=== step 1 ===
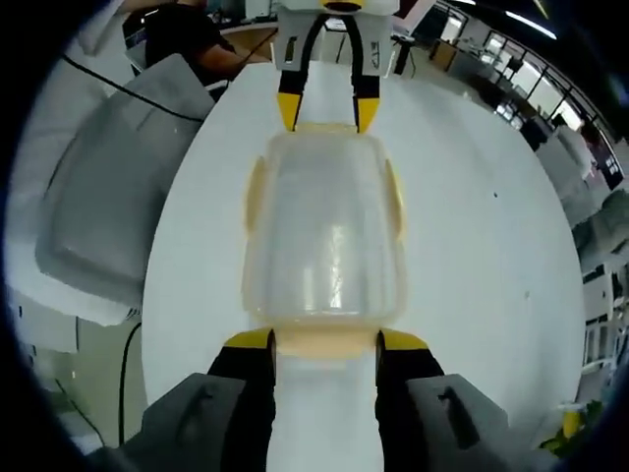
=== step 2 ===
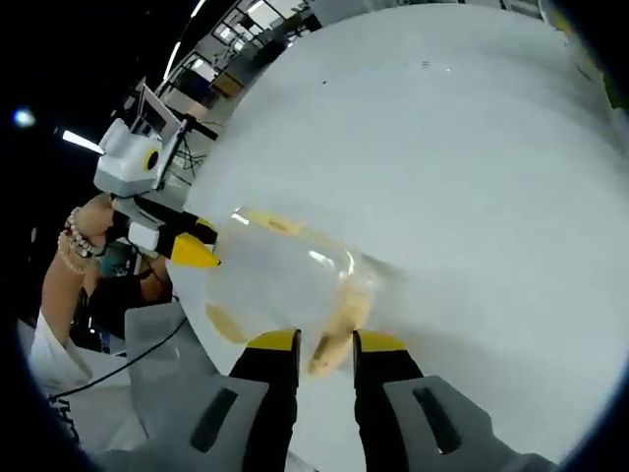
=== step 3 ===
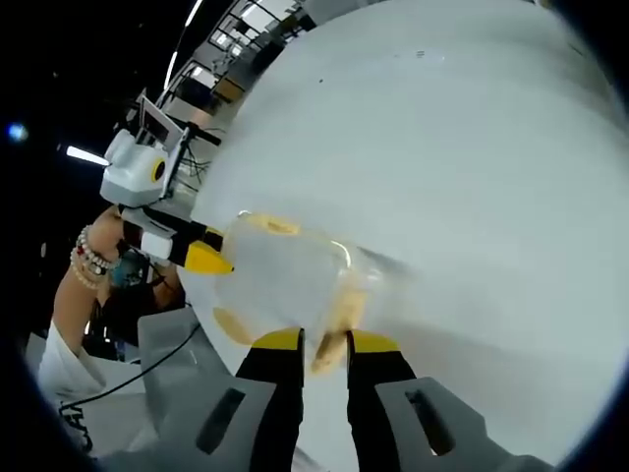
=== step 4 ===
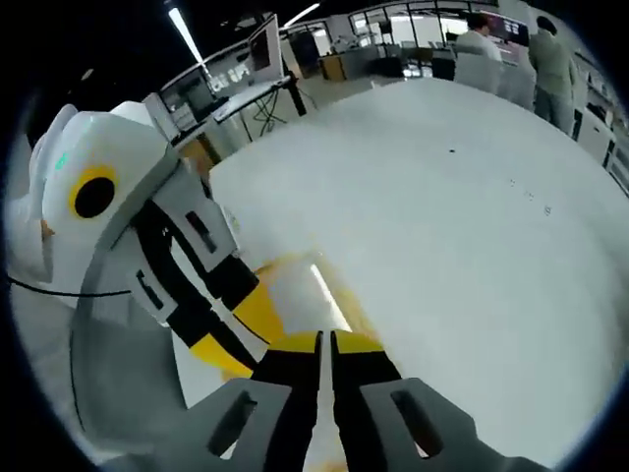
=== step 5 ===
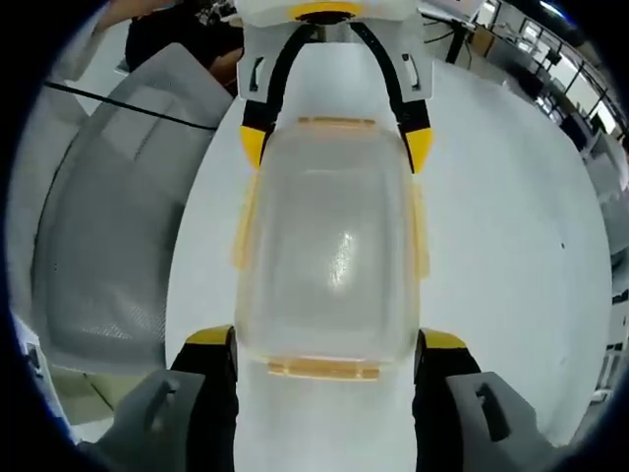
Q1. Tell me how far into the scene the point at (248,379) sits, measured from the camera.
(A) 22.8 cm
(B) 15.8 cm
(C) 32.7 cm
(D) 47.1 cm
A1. B

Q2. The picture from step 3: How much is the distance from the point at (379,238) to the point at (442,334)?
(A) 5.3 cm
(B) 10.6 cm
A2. B

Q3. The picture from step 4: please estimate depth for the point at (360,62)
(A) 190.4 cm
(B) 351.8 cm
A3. B

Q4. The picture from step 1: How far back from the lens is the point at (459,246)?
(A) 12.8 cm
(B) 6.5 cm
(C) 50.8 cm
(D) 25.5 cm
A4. D

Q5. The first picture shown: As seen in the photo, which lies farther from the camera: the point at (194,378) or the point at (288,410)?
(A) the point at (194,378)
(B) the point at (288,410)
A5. B

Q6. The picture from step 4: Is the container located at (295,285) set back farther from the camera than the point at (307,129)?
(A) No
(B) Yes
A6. A

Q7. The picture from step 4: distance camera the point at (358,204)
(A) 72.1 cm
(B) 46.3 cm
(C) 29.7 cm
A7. C

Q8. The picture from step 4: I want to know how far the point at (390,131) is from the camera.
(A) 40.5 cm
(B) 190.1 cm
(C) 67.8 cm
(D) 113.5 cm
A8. A

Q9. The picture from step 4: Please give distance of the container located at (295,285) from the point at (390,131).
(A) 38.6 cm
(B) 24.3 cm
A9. A

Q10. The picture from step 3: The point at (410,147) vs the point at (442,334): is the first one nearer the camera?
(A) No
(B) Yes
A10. A

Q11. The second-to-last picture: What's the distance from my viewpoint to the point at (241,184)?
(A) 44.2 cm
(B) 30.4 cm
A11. A

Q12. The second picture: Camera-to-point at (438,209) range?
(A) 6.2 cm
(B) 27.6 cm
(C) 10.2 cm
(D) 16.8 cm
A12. D

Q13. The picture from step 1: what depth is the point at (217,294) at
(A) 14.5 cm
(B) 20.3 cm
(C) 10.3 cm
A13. B

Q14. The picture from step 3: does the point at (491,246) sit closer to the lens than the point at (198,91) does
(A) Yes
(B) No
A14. A

